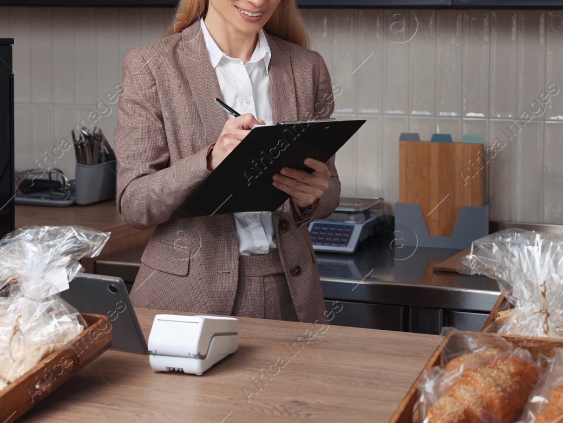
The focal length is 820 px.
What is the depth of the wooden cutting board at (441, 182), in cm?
247.1
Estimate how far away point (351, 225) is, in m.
2.508
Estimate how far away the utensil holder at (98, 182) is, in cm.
281.2
